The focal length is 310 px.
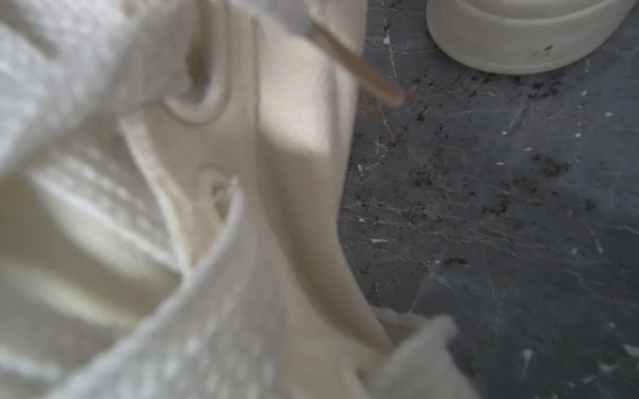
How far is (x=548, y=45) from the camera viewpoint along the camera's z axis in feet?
0.421

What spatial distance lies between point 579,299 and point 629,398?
0.031 m

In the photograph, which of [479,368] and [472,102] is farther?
[472,102]

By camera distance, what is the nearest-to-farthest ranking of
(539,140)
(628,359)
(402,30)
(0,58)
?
(0,58)
(628,359)
(539,140)
(402,30)

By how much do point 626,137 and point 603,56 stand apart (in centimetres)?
3.4

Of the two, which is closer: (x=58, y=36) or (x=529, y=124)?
(x=58, y=36)

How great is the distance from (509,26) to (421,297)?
0.107 m

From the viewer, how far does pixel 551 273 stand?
13.5 centimetres

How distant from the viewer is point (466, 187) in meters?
0.149

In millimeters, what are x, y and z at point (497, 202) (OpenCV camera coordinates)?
(76, 1, 145)

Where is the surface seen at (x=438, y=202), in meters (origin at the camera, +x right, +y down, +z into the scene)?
(0.054, 0.001, 0.151)

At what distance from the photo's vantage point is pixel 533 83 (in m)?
0.149

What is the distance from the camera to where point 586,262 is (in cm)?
13.3

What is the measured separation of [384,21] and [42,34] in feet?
0.554

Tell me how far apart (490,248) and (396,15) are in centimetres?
12.3

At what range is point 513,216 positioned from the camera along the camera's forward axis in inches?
5.59

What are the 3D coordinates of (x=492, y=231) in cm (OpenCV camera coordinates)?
(7.3, 1.2, 14.3)

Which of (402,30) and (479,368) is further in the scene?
(402,30)

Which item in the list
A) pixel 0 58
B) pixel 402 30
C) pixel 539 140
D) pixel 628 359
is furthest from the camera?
pixel 402 30

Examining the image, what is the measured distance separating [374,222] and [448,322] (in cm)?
4.9

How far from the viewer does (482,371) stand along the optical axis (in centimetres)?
13.5

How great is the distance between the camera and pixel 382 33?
0.575 ft

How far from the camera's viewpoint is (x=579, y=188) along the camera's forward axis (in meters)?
0.138
